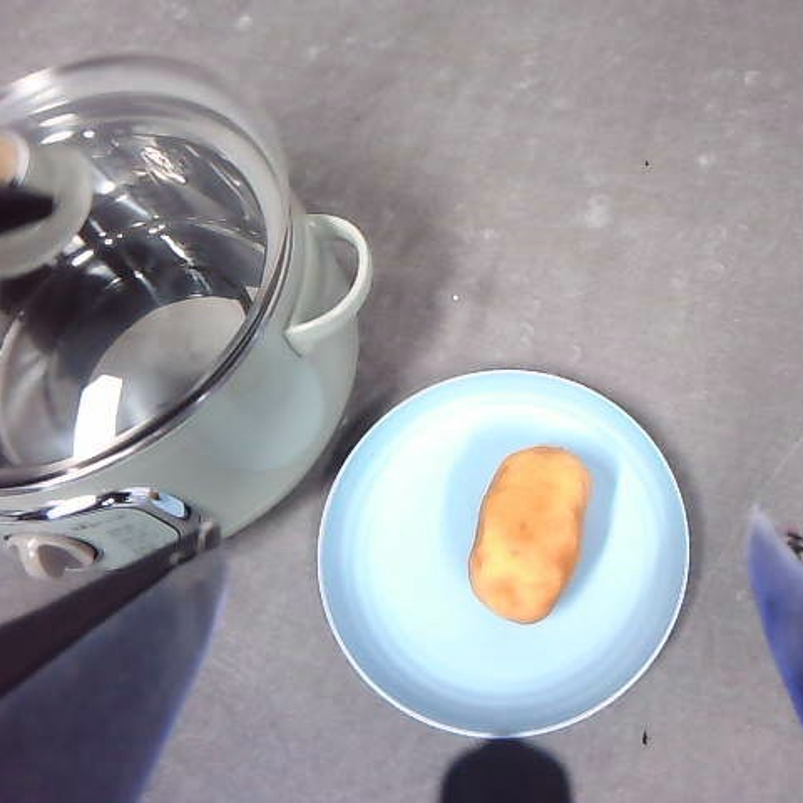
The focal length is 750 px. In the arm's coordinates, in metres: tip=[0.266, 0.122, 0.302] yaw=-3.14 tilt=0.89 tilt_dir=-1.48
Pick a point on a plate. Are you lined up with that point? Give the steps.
Plate: at (398, 554)
Going straight down, the gripper lands at: (540, 724)
Offset right in the picture ≈ -0.079 m
Offset up in the picture ≈ 0.088 m
Picture right, in the arm's axes = (cos(yaw), sin(yaw)) = (cos(-3.14), sin(-3.14)) = (-1.000, -0.002)
Picture up, in the arm's axes = (-sin(yaw), cos(yaw)) = (0.002, -1.000)
Move = offset right × picture right + offset up × picture up = -0.079 × (-1.000, -0.002) + 0.088 × (0.002, -1.000) = (0.079, -0.088) m
Goal = tip + move = (0.266, 0.122) + (0.079, -0.088) = (0.345, 0.034) m
Length of the move = √(0.079² + (-0.088)²) = 0.118 m
Lined up (within 0.02 m)? 0.118 ≥ 0.02, so no
